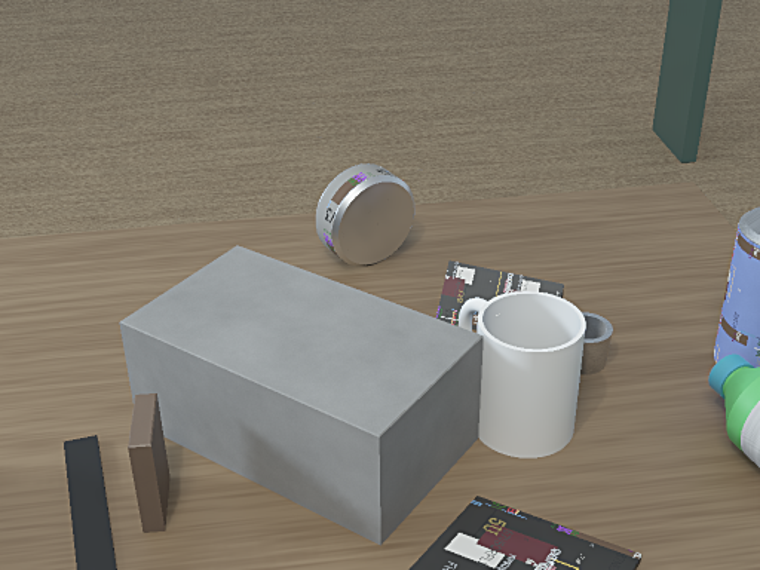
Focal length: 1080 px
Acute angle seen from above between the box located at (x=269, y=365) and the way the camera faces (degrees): 55
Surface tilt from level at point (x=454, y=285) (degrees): 54
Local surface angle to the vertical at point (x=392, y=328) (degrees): 90
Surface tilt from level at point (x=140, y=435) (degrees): 0
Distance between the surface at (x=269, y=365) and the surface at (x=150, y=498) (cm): 10.8
